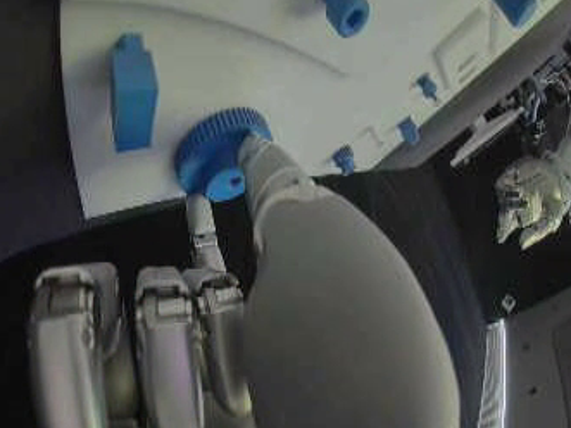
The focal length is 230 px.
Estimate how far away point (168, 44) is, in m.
0.064
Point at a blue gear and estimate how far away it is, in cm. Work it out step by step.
Pixel: (206, 159)
Edges: (199, 191), (243, 108)
Size in the image = √((243 - 199)² + (191 - 108)²) = 94 px
Physical size ≈ 4.5 cm
Distance = focal length × physical size / size in the image = 230 × 4.5 / 94 = 11.0 cm
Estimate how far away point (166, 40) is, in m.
0.062
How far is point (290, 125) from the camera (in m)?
0.149
